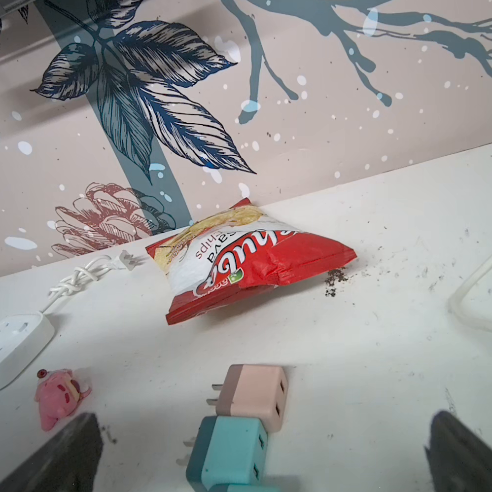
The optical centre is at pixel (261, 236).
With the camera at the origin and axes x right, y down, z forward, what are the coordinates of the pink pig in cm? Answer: (-18.9, 13.6, 30.8)
